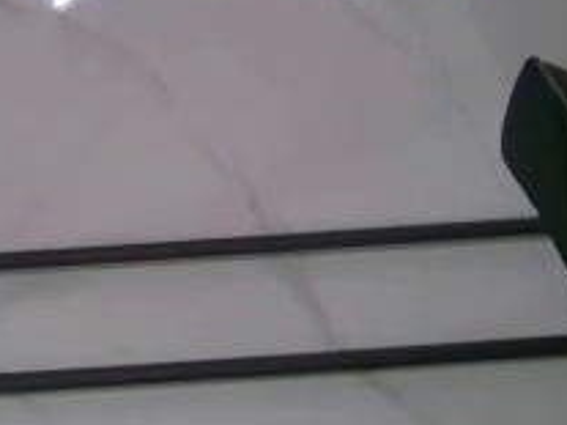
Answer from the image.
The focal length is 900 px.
Question: Which is further into the scene, point <540, 34> or point <461, 165>?
Answer: Point <540, 34>

Question: How much is the distance from point <39, 83> to point <387, 67>? No need to be exact. Spell it out.
Answer: Forty-six centimetres

Question: I'd like to know the distance between point <1, 20> and point <491, 108>. No need to be exact. Spell it out.
Answer: Sixty-six centimetres

